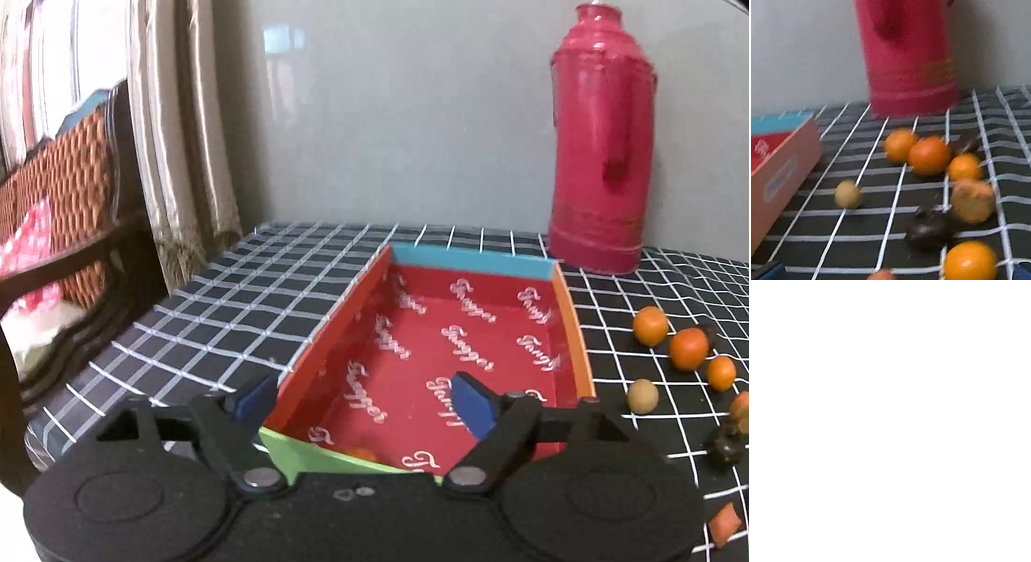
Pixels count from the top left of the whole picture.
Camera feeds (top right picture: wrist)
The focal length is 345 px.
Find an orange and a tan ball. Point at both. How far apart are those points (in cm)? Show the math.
Orange: at (970, 267), depth: about 19.3 cm
Tan ball: at (848, 194), depth: about 30.2 cm
Offset across the image: about 9.5 cm
Depth offset = 30.2 - 19.3 = 10.9 cm
Total distance = sqrt(offset across the image^2 + depth offset^2) = sqrt(9.5^2 + 10.9^2) = 14.5 cm
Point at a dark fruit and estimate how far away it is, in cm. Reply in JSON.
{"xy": [929, 230], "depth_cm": 24.3}
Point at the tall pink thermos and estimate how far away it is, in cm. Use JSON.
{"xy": [906, 11], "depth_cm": 43.6}
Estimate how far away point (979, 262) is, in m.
0.19
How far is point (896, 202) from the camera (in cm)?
31.2
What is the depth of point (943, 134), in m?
0.44
